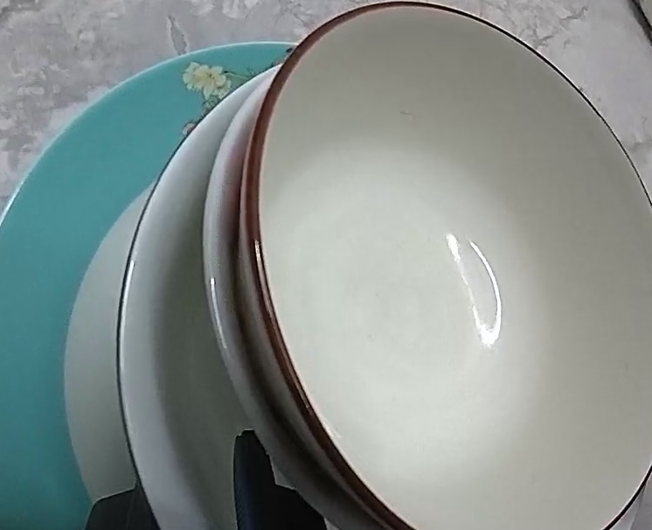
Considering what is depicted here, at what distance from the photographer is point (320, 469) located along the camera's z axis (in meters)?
0.080

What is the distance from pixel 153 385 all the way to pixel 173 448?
0.012 metres

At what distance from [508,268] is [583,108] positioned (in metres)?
0.048

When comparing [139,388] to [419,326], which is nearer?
[139,388]

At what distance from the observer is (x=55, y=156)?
122mm

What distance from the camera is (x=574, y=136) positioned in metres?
0.130

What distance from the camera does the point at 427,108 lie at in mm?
123

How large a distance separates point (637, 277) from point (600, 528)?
0.215 feet

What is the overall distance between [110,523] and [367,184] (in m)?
0.089

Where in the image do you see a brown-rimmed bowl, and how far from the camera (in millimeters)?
[468,322], 132 millimeters

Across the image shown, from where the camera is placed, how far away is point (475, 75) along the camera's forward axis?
12.2cm

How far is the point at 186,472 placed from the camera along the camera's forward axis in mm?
90

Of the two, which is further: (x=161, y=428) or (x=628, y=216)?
(x=628, y=216)

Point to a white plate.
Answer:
(179, 383)

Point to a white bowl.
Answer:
(226, 241)

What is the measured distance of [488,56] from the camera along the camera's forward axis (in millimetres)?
119

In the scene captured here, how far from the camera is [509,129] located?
0.130 m

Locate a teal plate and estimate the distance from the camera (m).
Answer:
(20, 312), 0.110 m

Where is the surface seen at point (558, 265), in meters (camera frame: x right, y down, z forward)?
(0.065, -0.001, 0.140)

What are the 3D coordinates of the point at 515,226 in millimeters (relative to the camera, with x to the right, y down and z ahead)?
(52, -11, 139)
